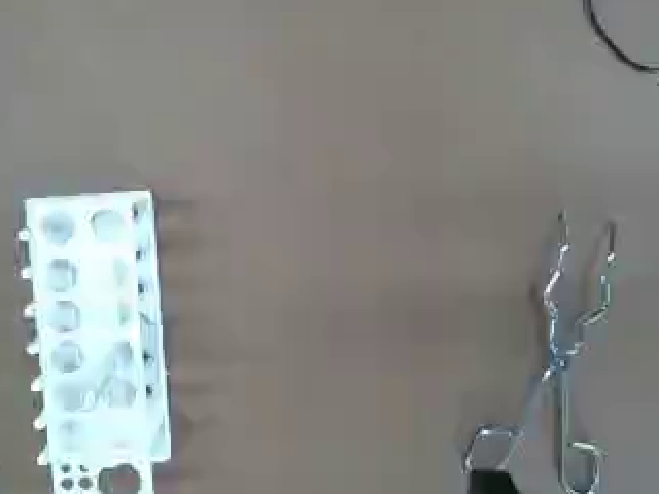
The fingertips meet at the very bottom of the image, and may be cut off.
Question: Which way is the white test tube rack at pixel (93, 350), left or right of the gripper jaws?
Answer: It's left for the white test tube rack at pixel (93, 350).

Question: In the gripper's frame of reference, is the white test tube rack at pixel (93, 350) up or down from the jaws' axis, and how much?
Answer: The up/down move of the end effector in its own frame that lines it up with the white test tube rack at pixel (93, 350) is 88 millimetres down.

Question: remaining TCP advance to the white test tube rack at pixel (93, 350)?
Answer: Roughly 383 millimetres ahead of the tips.

